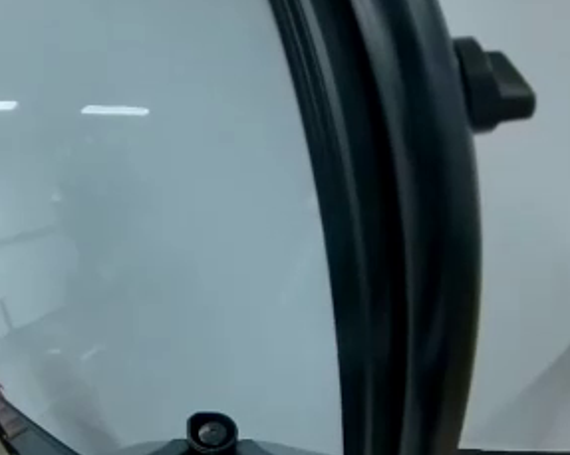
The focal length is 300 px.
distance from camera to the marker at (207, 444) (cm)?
About 8.2 centimetres.
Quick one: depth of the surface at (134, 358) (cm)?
About 14.2 centimetres.
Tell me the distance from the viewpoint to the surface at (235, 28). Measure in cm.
About 9.3 centimetres.
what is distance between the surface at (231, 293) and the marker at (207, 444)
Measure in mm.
About 57 millimetres.
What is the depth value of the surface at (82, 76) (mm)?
About 118 millimetres.
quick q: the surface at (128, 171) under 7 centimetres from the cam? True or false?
False.
